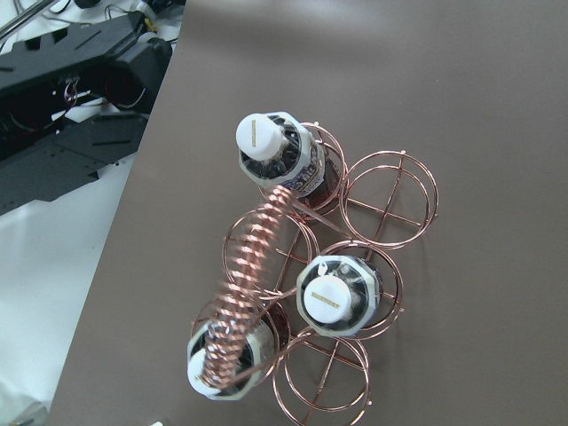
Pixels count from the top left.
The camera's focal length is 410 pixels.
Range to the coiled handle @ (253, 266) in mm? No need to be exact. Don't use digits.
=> two hundred fifty-six millimetres
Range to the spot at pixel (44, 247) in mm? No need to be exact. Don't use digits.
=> six hundred ninety-four millimetres
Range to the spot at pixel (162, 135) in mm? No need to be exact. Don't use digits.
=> five hundred fifty-six millimetres
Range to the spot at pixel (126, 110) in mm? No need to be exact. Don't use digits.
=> six hundred fifty-four millimetres
